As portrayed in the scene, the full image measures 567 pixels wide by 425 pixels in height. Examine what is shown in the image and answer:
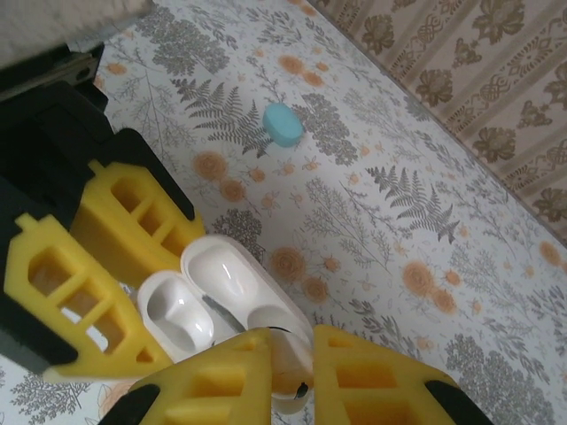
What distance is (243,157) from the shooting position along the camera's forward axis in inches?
16.99

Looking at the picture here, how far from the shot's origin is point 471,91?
0.568m

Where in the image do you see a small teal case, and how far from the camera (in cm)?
(283,125), 44.4 cm

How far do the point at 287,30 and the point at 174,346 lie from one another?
586 millimetres

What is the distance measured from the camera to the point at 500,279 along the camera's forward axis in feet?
1.569

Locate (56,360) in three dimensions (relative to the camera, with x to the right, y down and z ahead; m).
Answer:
(-0.057, 0.037, 0.085)

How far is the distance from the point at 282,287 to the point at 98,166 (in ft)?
0.953

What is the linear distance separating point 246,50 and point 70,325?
1.679 feet

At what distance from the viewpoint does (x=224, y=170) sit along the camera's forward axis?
41.4cm

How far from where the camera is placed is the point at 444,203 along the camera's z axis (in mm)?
510

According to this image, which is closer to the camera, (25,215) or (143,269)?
(25,215)

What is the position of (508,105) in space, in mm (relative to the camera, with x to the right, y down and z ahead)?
(351, -169, 542)

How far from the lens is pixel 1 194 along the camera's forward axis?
82 mm

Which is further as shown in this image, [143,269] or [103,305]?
[143,269]

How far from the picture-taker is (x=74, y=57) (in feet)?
0.361

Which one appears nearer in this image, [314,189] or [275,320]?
[275,320]

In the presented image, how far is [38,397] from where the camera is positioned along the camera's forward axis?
267 mm

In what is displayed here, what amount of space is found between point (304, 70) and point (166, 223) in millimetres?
488
